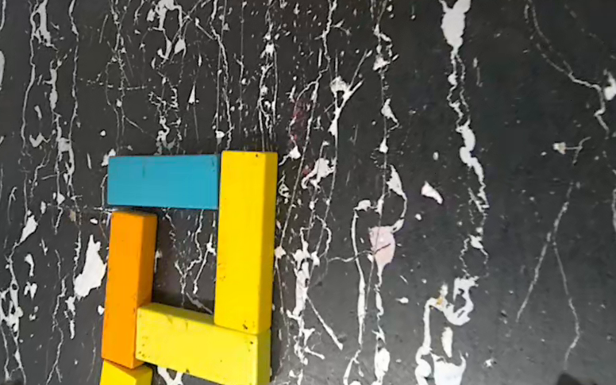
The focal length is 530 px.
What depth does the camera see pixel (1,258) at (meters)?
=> roughly 0.436 m
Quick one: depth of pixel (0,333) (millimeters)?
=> roughly 440 mm
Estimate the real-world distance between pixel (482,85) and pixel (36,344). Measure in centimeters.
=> roughly 36.4 cm
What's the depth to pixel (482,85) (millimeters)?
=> roughly 247 mm
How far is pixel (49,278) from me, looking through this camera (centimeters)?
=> roughly 40.8 cm
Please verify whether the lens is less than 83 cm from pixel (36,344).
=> yes
